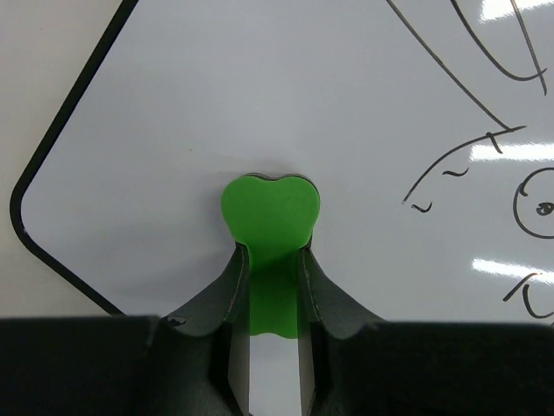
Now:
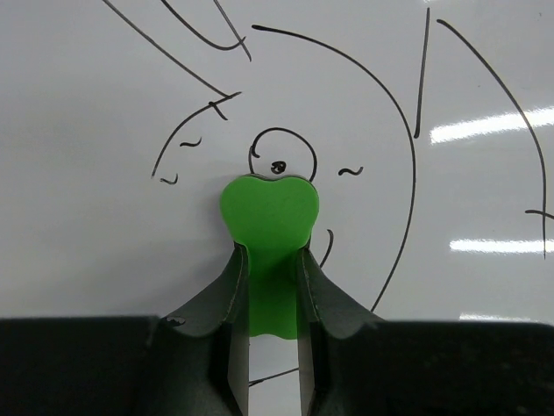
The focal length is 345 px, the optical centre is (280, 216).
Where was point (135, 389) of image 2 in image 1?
on the gripper
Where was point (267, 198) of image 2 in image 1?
moved
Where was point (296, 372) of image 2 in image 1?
on the gripper
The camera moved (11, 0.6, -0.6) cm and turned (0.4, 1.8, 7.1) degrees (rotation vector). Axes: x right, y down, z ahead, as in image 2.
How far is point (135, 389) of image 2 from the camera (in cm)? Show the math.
Match in image 1: it moves with the camera, so can't triangulate
Depth ≈ 3.1 cm
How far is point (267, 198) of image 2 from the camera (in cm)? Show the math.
Match in image 1: it moved, so can't triangulate
Depth ≈ 13.6 cm
